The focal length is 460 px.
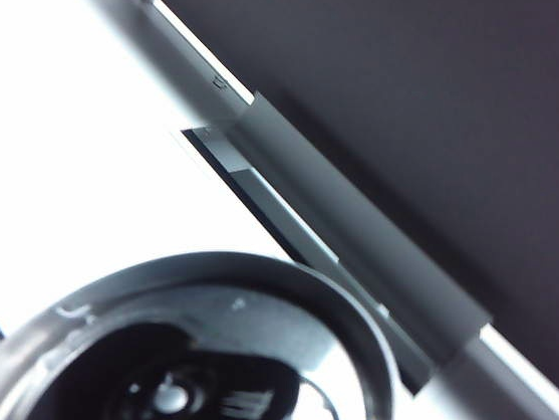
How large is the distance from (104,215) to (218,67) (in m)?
0.338

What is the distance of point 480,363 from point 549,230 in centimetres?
15.5

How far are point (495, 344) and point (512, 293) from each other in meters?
0.084

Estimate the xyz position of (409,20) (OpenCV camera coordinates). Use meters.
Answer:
(0.118, -0.172, 0.419)

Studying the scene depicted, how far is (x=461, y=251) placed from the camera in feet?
1.429

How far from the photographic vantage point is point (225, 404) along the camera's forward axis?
0.251 meters

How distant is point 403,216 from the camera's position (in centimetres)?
47.0

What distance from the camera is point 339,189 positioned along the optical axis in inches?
19.15

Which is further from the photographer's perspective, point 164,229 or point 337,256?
point 337,256

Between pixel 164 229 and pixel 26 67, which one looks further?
pixel 26 67

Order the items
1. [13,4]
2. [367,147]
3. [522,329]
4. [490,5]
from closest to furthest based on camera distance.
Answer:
[490,5] < [522,329] < [367,147] < [13,4]

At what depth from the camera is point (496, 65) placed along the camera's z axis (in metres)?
0.377

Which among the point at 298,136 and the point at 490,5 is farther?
the point at 298,136

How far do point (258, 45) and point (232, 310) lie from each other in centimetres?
37.8

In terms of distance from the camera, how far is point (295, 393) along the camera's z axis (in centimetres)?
24.6

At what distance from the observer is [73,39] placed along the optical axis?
55.9cm

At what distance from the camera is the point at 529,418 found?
0.426 metres

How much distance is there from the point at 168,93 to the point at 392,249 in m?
0.329

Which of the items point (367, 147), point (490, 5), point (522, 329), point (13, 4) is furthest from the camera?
point (13, 4)

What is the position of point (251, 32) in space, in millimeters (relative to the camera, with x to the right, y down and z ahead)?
(-35, -218, 564)

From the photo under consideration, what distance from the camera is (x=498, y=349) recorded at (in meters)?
0.470

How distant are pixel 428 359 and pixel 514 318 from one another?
3.36 inches

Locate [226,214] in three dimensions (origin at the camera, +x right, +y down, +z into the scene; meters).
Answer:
(-0.053, 0.004, 0.452)
